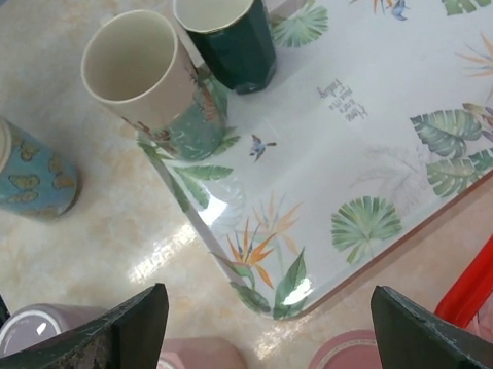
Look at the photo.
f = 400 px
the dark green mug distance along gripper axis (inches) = 12.3
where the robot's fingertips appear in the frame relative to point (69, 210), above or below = below
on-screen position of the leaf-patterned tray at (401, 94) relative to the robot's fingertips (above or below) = above
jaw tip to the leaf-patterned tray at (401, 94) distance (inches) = 14.2
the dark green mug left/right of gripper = left
